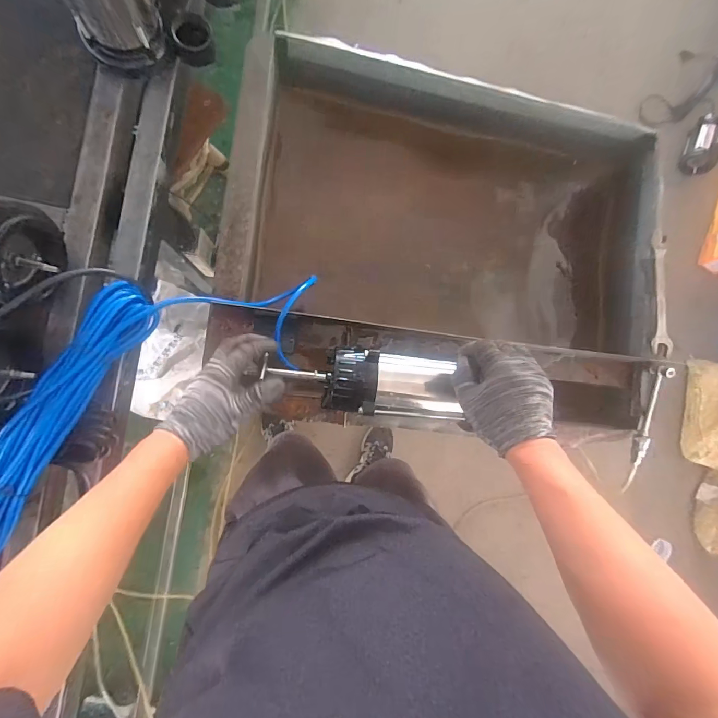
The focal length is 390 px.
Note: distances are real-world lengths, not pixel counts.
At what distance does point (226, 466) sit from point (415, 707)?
1.167 m

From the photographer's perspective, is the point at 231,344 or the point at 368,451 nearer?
the point at 231,344

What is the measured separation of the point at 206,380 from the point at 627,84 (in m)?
2.059

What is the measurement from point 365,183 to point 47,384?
2.145 feet

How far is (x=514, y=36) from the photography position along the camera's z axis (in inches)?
65.74

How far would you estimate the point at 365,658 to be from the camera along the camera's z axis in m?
0.232

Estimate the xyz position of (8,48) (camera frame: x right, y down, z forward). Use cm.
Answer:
(-47.1, -41.7, 51.7)

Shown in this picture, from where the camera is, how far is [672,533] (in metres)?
1.577

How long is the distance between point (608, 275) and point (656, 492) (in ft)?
4.349

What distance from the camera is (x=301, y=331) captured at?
58.0 cm

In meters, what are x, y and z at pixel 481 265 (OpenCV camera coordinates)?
(0.261, -0.199, 0.820)

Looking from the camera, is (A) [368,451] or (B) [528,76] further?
(B) [528,76]

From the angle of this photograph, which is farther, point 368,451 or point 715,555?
point 715,555

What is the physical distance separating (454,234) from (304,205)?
32.1 cm

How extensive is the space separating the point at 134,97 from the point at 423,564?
2.284 feet

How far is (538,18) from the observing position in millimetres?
1643

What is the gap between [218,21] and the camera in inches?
53.83

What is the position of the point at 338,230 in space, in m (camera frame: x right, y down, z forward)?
(-0.044, -0.276, 0.827)

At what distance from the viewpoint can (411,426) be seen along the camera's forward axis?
61.3 cm

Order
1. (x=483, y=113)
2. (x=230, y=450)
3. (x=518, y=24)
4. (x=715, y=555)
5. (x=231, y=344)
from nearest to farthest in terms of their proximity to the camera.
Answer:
(x=231, y=344)
(x=483, y=113)
(x=230, y=450)
(x=715, y=555)
(x=518, y=24)

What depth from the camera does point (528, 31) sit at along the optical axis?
1658mm

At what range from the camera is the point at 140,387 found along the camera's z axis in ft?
3.315

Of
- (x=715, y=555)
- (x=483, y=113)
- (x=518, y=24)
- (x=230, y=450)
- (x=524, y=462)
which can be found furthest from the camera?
(x=518, y=24)
